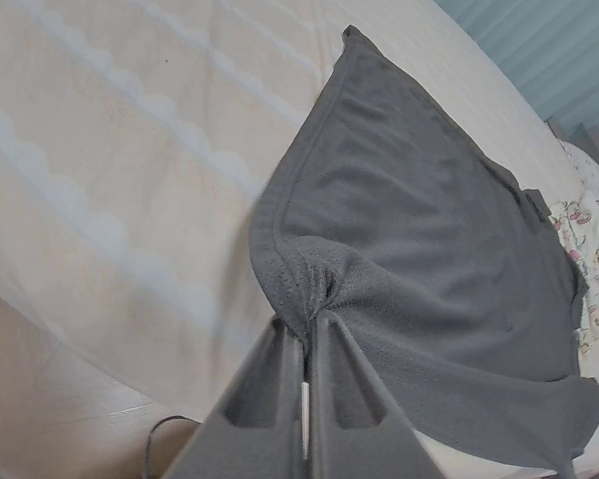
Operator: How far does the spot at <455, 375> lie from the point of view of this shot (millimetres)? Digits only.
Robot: 210
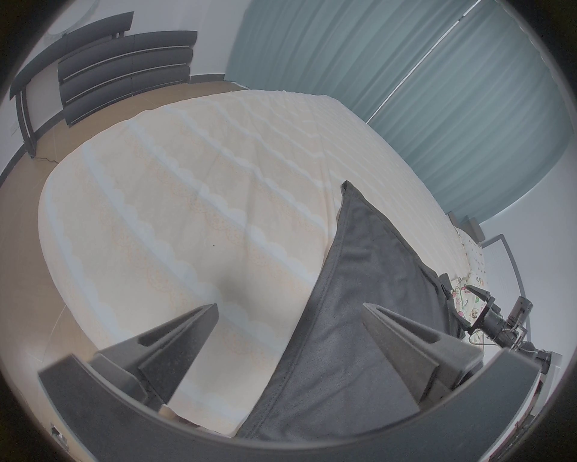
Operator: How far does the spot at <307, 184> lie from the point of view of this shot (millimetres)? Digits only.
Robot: 246
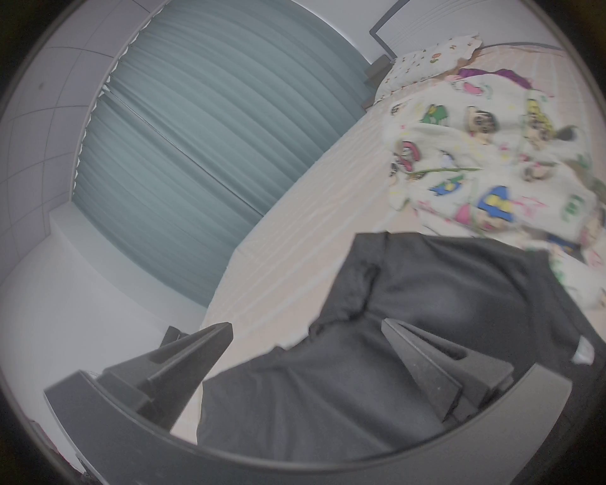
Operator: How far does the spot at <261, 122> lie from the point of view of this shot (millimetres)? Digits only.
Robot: 1127
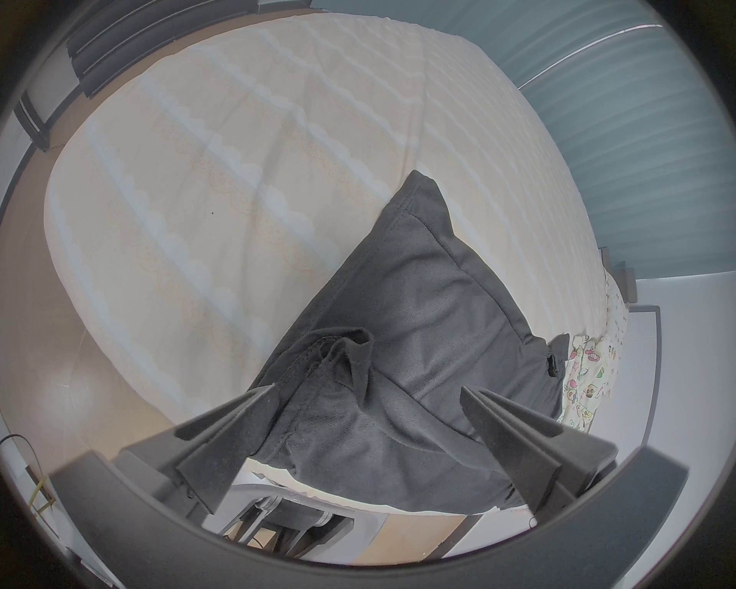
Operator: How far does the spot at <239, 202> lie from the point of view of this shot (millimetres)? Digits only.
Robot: 122
